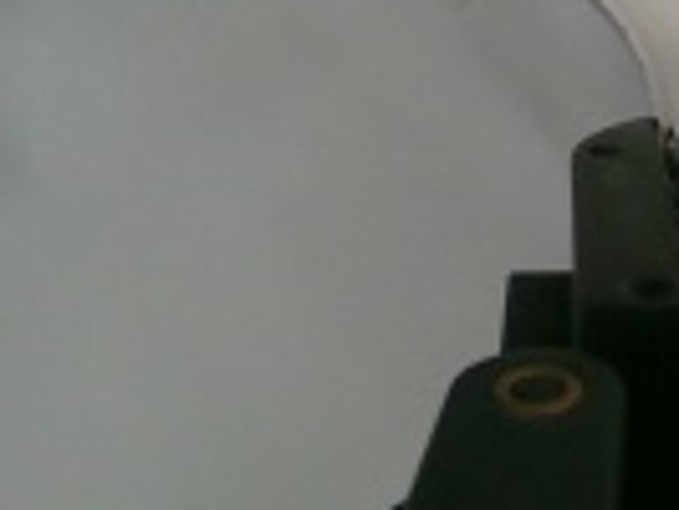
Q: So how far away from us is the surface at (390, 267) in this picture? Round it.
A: 0.32 meters
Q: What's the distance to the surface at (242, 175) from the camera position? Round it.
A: 0.33 meters
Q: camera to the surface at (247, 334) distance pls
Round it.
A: 0.34 meters
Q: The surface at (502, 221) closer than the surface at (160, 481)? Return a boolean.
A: true
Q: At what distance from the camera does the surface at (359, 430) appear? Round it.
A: 0.33 meters
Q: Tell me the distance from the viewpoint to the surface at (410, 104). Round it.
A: 0.31 meters
